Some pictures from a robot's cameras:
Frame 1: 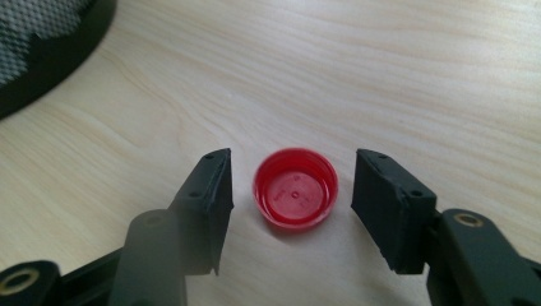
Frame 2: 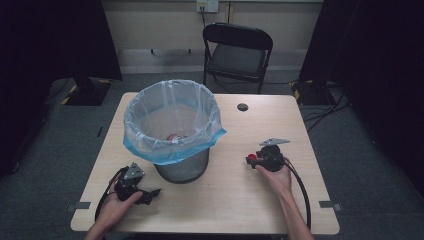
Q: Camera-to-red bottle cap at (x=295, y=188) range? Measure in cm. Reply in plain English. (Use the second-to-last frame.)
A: Roughly 10.0 cm.
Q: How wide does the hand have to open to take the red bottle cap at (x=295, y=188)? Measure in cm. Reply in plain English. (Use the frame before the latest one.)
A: My estimate is 2.9 cm.
